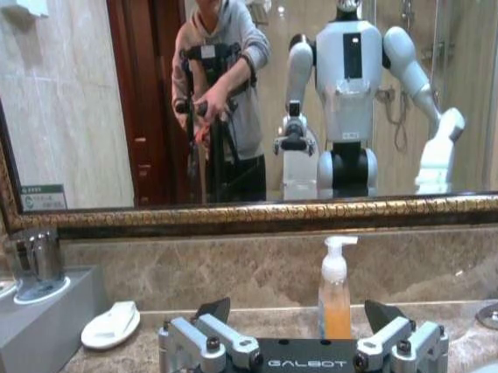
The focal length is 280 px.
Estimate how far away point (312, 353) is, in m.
0.118
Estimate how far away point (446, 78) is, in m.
2.149
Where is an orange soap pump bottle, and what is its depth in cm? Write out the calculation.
Pixel: (334, 301)
Endpoints: (319, 286), (347, 288)
Size in the image = √((347 − 319)² + (288 − 286)²) = 28 px
Real size ≈ 3.9 cm
Depth = focal length × real size ÷ size in the image = 280 × 3.9 ÷ 28 = 39.0 cm
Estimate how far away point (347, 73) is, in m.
0.931
